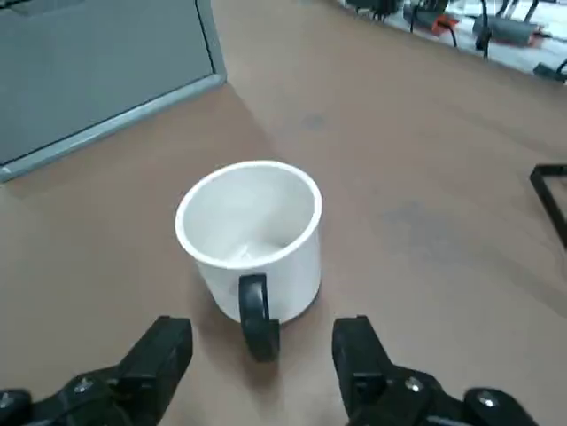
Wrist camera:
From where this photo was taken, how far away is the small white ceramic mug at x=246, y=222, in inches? 11.1 inches from the camera.
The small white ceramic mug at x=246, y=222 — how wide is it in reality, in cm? That'd be about 8.3 centimeters.
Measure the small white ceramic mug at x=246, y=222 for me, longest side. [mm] I'd say 118 millimeters.
